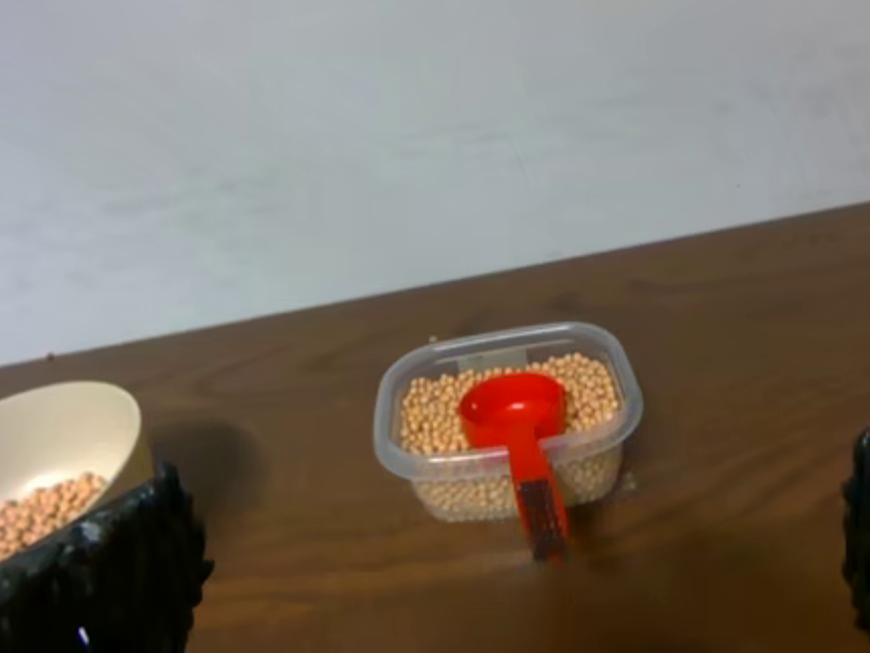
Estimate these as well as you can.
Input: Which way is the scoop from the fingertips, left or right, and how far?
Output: Best guess: 0.004m to the right.
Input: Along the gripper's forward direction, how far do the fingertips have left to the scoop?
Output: 0.272m more.
